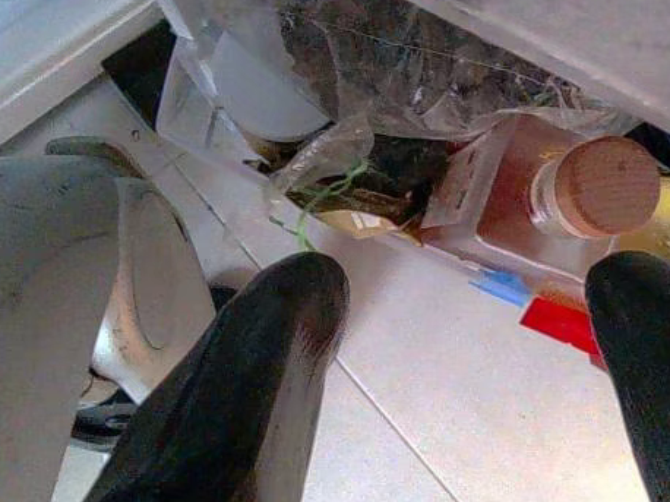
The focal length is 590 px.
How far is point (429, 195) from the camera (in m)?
0.355
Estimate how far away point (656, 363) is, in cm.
7.7
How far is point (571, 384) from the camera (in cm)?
64.6
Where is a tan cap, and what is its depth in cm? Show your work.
Pixel: (607, 176)
Edge pixels: (556, 199), (656, 174)
Span in the image = √((656 − 556)² + (199 − 174)²) = 103 px
Actual span ≈ 3.3 cm
Depth = focal length × actual span ÷ span in the image = 590 × 3.3 ÷ 103 = 18.9 cm
